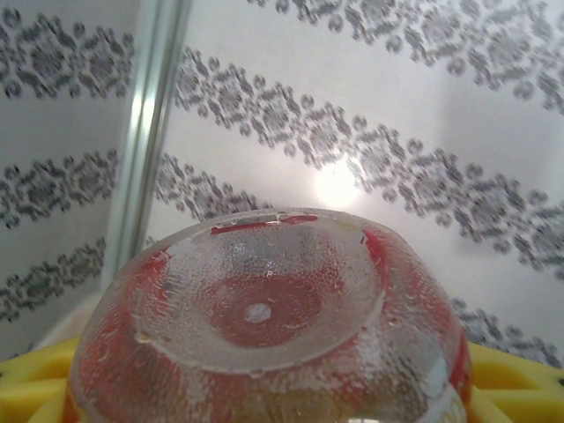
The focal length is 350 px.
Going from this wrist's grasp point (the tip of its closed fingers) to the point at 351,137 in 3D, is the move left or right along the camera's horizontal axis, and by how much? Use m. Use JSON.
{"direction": "right", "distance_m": 0.078}

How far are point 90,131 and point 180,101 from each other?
0.359 feet

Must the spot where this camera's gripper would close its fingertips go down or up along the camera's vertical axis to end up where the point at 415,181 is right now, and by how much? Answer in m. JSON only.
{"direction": "up", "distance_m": 0.068}

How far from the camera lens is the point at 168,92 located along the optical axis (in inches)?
16.53

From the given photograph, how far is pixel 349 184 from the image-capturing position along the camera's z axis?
0.381 meters

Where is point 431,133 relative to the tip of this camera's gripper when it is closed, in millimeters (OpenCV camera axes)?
(150, -113, 240)

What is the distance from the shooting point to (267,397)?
0.176 feet

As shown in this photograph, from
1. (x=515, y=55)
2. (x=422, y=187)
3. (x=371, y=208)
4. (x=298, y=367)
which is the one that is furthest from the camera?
(x=371, y=208)

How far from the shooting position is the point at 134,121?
0.425 metres

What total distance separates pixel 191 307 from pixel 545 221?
36.6 centimetres

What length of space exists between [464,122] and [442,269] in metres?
0.152

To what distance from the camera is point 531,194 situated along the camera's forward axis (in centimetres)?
31.8

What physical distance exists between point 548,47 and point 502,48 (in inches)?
1.27

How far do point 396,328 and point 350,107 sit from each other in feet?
1.072

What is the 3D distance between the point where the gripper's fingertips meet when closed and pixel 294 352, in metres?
0.035

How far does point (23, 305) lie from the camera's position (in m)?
0.413

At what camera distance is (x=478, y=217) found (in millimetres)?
341

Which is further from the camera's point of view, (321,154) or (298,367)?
(321,154)

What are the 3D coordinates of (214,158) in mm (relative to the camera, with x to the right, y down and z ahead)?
(-77, -70, 435)

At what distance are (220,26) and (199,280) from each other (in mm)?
374

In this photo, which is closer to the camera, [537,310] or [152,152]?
[537,310]

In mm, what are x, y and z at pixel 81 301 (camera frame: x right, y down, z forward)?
(-289, 130, 510)

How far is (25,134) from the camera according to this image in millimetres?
320

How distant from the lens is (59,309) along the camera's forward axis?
0.475 meters

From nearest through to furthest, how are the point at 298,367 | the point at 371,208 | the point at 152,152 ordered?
the point at 298,367 < the point at 371,208 < the point at 152,152

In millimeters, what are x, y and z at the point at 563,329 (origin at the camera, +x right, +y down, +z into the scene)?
(287, 115, 343)
